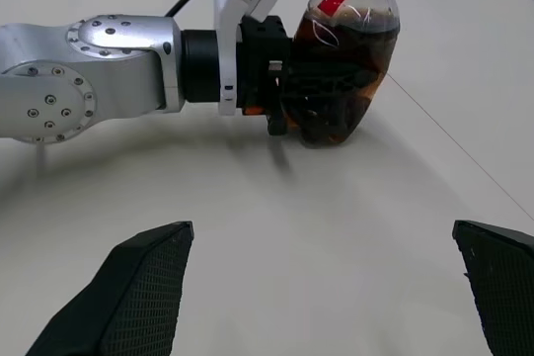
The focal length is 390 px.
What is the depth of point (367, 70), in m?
0.287
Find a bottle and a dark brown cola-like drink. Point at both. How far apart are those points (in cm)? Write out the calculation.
Bottle: pixel (349, 28), depth ≈ 26.3 cm
Dark brown cola-like drink: pixel (327, 118), depth ≈ 30.0 cm
Gap across the image ≈ 5.5 cm
Depth gap = 30.0 - 26.3 = 3.7 cm
Straight-line distance = √(gap across the image² + depth gap²) = √(5.5² + 3.7²) = 6.6 cm
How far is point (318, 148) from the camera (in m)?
0.327
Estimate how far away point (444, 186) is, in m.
0.321
